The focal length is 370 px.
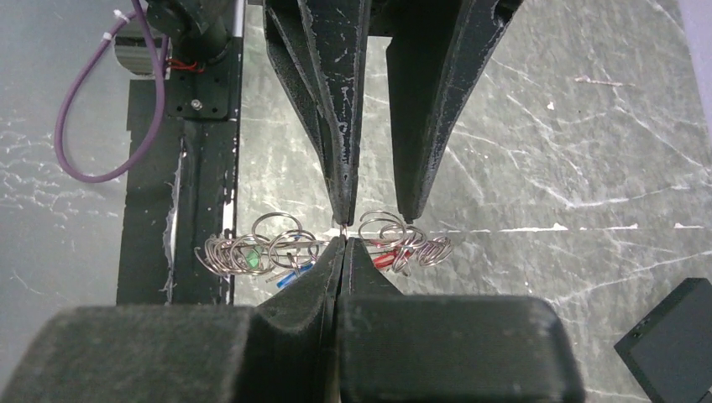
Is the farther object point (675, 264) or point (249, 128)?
point (675, 264)

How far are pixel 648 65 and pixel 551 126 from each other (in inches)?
8.62

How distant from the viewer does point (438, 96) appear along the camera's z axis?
116mm

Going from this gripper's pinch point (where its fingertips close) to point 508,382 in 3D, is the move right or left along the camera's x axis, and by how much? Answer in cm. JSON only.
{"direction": "right", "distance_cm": 1.8}

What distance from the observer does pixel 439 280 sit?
1.477ft

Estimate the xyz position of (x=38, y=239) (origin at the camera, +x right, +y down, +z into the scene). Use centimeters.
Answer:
(-34.9, 4.3, 38.7)

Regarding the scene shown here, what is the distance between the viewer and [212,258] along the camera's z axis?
407 mm

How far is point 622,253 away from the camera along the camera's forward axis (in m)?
0.498

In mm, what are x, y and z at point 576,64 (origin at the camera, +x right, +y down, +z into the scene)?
(326, -207, 551)

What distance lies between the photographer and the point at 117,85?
1.415 feet

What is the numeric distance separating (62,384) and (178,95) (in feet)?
1.552

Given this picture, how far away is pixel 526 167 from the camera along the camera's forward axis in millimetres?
501

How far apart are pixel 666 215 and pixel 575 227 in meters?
0.152

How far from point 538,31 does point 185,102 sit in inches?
20.28

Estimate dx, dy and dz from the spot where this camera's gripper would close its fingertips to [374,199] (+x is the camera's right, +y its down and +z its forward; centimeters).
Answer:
(2.1, -1.9, 30.9)

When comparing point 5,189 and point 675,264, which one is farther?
point 675,264

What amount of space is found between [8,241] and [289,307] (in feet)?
1.550

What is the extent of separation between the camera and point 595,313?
475 mm

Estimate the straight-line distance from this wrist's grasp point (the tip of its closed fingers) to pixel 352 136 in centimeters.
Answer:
5.1

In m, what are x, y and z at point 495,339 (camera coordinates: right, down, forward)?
(0.012, 0.012, 0.032)

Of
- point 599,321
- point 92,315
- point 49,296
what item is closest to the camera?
point 92,315

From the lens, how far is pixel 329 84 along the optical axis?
105 mm

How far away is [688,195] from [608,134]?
15.1 centimetres

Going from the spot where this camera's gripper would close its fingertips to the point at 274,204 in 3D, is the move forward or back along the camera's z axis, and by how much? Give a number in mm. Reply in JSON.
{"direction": "forward", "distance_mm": 288}

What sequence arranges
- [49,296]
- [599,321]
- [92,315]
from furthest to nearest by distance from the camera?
[599,321] > [49,296] > [92,315]

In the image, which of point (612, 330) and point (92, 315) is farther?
point (612, 330)

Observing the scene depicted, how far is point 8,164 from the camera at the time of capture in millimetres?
397
